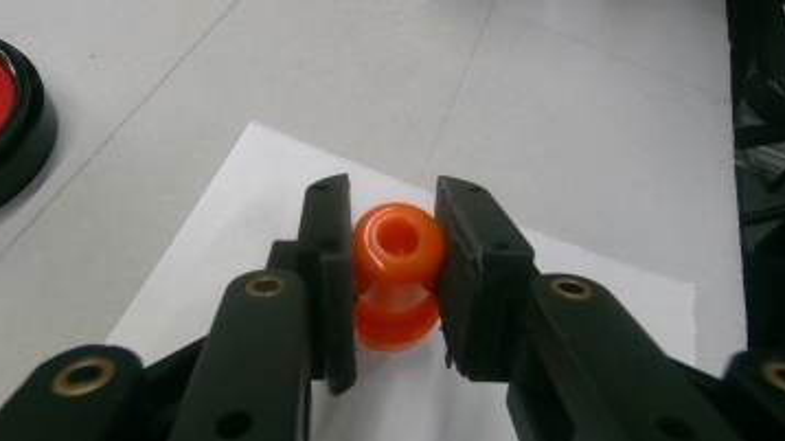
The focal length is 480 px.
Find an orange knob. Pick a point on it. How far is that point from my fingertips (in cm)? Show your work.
Where the fingertips would meet: at (380, 242), depth ≈ 10.8 cm
Orange knob: at (395, 235), depth ≈ 9.9 cm
Forward = object depth − fingertip depth = 9.9 − 10.8 = -0.9 cm
Right of the fingertips ≈ 0.3 cm
Down from the fingertips ≈ -0.1 cm
Straight-line distance = √(forward² + right² + down²) = √((-0.9)² + 0.3² + (-0.1)²) = 1.0 cm
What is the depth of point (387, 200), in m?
0.146
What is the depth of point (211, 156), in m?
0.145
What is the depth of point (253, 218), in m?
0.136
